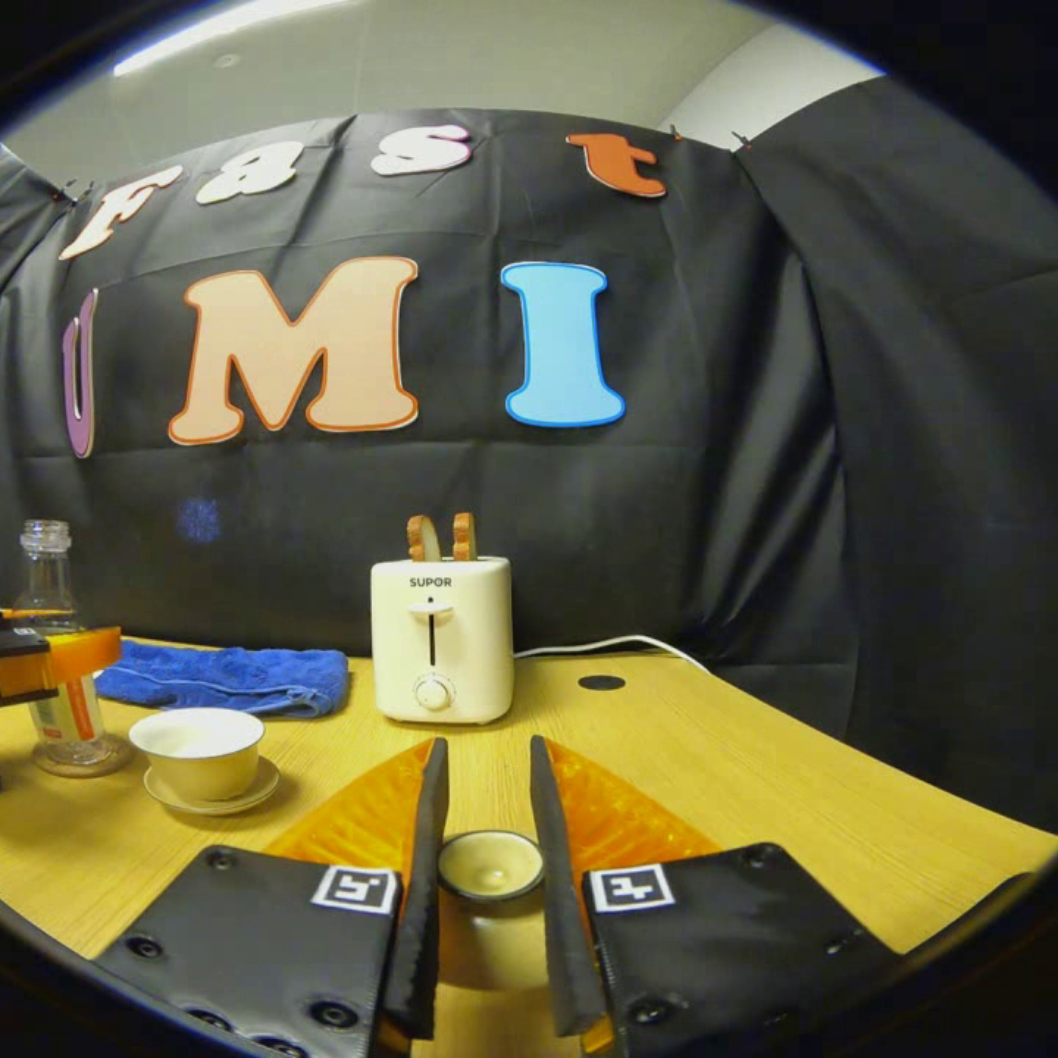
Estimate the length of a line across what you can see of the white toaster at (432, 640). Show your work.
Real size ≈ 12.4 cm
Edge pixels: (372, 643), (510, 638)
Size in pixels = √((510 - 372)² + (643 - 638)²) = 138 px
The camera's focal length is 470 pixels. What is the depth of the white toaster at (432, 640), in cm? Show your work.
Distance from the camera = focal length · real size / size in pixels = 470 · 12.4 / 138 = 42.2 cm
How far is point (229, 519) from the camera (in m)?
0.592
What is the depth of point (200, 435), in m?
0.559
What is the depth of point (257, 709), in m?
0.377
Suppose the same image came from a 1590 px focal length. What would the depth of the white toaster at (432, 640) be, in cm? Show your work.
Distance from the camera = focal length · real size / size in pixels = 1590 · 12.4 / 138 = 142.9 cm
